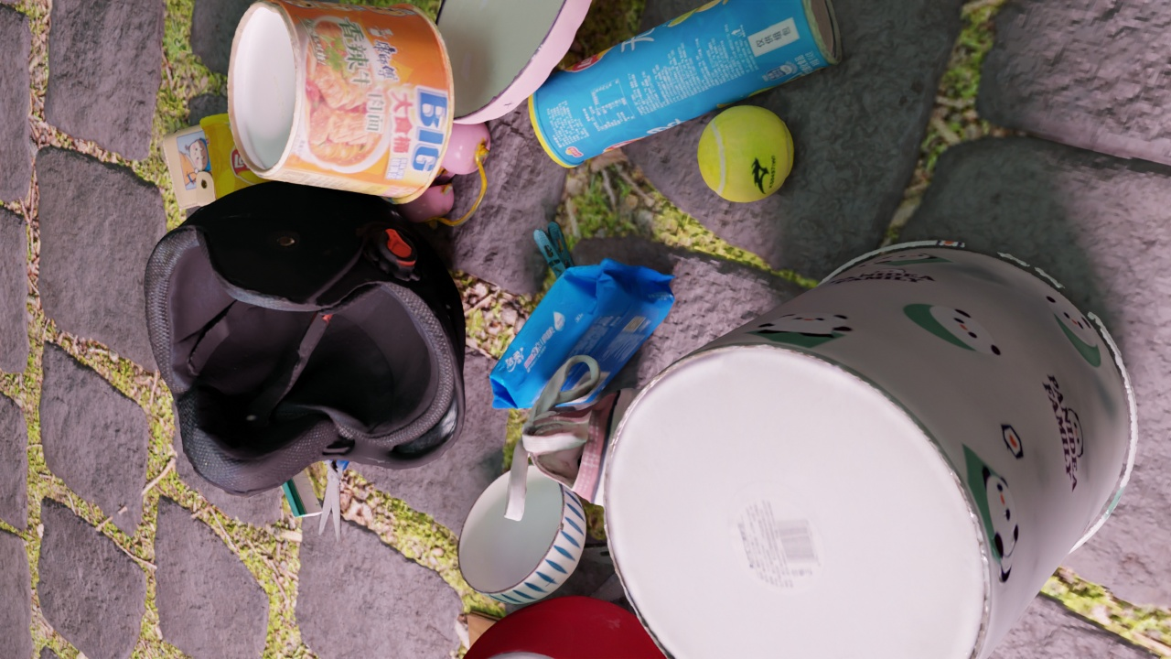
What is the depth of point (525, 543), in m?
0.682
